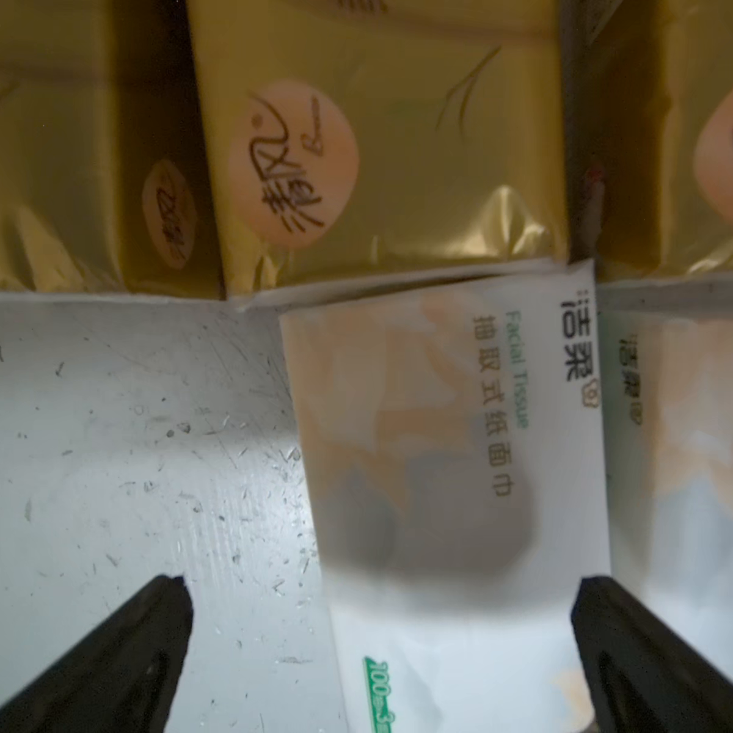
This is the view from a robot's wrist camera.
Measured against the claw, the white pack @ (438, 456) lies right.
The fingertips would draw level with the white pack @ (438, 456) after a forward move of 1 in.
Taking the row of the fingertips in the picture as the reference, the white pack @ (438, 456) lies above it.
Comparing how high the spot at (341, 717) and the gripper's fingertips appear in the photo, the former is lower.
